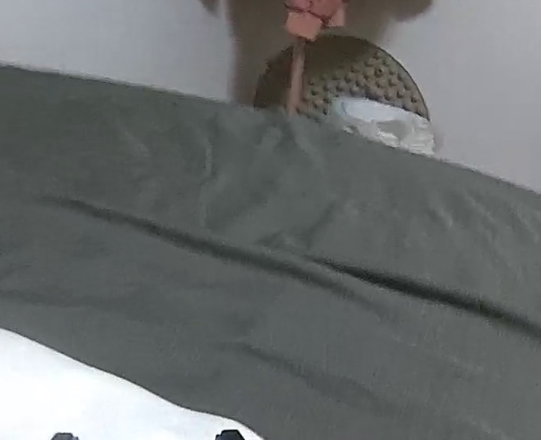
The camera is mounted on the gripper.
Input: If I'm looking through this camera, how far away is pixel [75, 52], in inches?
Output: Close to 40.7 inches.
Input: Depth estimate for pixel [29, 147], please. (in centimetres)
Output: Looks like 44.3 centimetres.
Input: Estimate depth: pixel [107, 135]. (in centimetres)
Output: About 47.7 centimetres from the camera.
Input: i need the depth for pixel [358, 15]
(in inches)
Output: About 65.8 inches from the camera.
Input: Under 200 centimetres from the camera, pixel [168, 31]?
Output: yes
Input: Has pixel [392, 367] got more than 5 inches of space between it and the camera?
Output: yes
